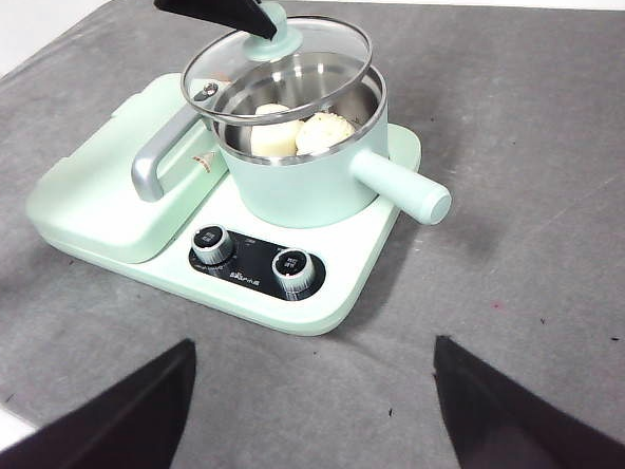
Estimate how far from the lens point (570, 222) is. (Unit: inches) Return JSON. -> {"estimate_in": 17.9}
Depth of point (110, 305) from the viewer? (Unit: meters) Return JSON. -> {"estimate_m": 0.488}
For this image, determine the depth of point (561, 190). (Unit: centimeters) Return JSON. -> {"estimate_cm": 48.1}
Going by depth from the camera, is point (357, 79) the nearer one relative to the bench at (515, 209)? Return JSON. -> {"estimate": true}
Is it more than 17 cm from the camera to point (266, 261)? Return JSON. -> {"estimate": true}
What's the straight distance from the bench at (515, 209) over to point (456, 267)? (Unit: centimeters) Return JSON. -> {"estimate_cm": 9.3}
